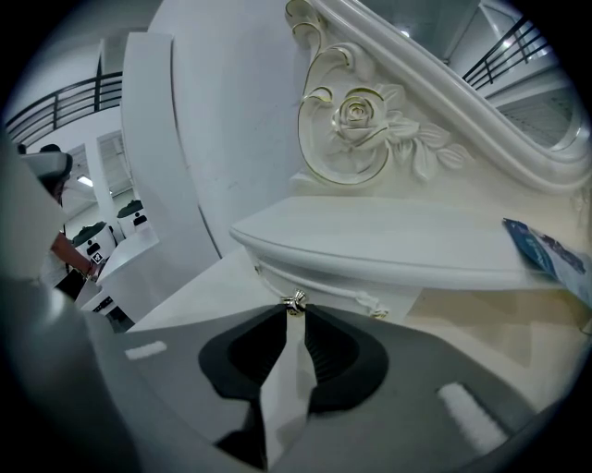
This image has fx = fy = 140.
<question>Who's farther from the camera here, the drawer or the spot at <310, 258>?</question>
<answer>the drawer</answer>
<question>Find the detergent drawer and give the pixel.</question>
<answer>I can't find the detergent drawer in this picture.</answer>
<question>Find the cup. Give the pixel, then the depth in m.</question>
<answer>I'd need a view that shows the cup, and this one doesn't.</answer>
